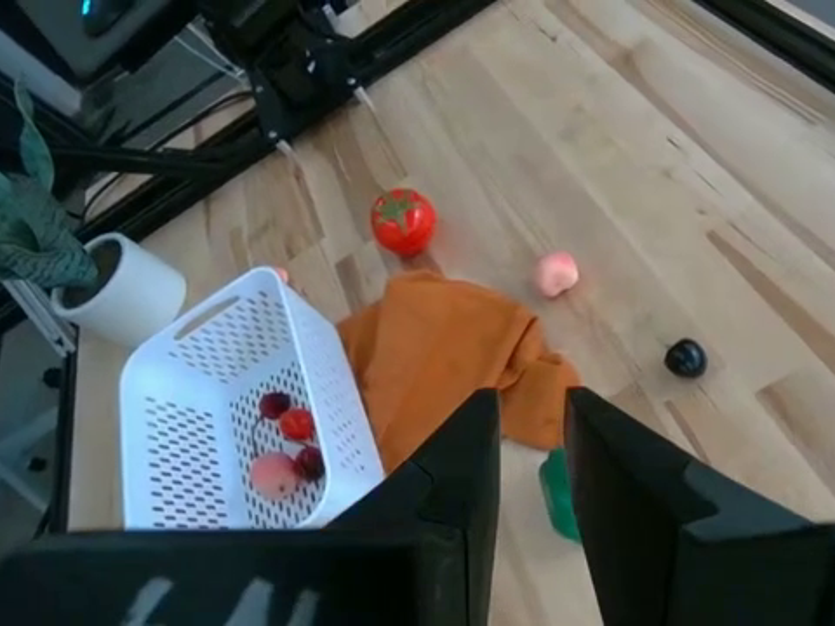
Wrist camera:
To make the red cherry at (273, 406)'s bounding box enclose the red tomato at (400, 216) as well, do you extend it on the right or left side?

right

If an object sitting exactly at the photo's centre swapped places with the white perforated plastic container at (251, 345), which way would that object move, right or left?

left

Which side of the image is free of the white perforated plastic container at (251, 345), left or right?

right

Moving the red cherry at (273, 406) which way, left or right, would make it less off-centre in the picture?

right

